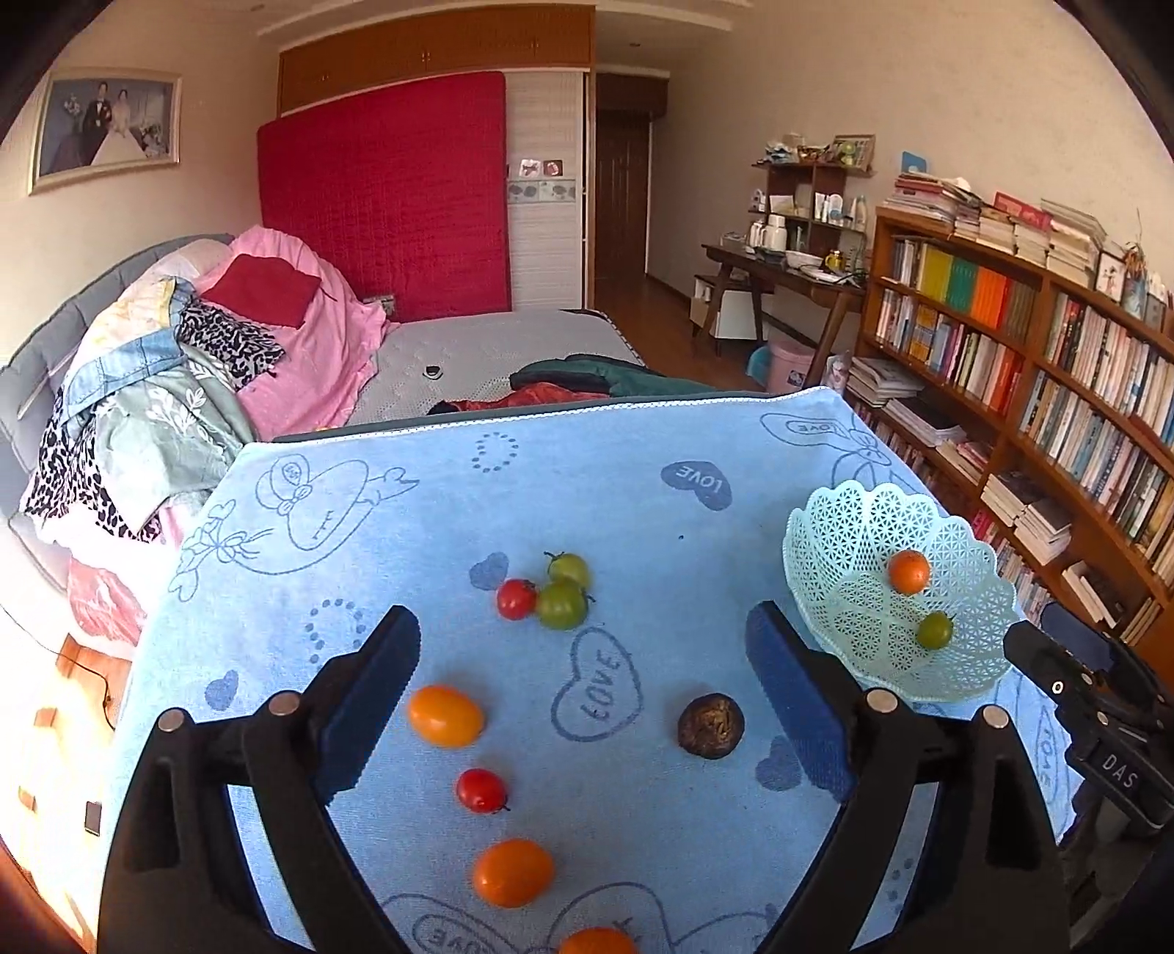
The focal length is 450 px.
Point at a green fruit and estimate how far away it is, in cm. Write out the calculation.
Location: (560, 607)
Opposite edges: (536, 604), (587, 604)
Span in pixels = 587 - 536 = 51 px
True span: about 3.3 cm
Depth = focal length * true span / span in pixels = 450 * 3.3 / 51 = 29.1 cm
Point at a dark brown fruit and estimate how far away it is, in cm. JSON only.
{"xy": [711, 726], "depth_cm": 22.2}
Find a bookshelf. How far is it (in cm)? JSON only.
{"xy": [960, 349], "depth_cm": 110.1}
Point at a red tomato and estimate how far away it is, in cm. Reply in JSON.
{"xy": [478, 789], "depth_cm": 19.1}
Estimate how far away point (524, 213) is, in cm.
277.7
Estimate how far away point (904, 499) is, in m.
0.33
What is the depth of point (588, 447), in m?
0.48
